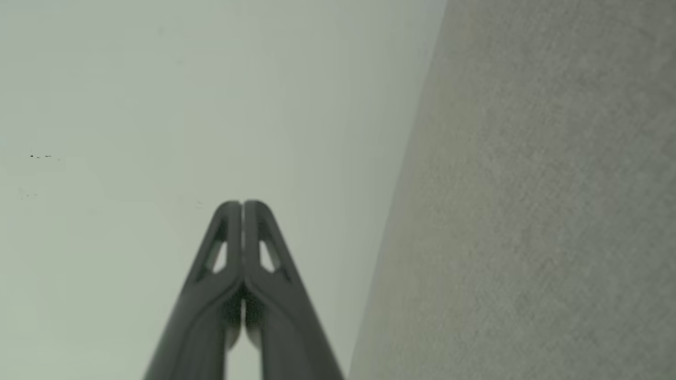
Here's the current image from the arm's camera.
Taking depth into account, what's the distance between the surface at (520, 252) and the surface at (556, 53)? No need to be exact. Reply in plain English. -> It's about 9 centimeters.
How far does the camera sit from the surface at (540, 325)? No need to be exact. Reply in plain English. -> Maybe 22 centimeters.
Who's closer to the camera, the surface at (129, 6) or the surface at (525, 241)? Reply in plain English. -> The surface at (525, 241) is closer.
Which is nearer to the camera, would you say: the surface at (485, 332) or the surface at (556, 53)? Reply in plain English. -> Pretty sure it's the surface at (556, 53).
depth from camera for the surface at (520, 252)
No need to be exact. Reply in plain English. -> Its depth is about 23 centimeters.
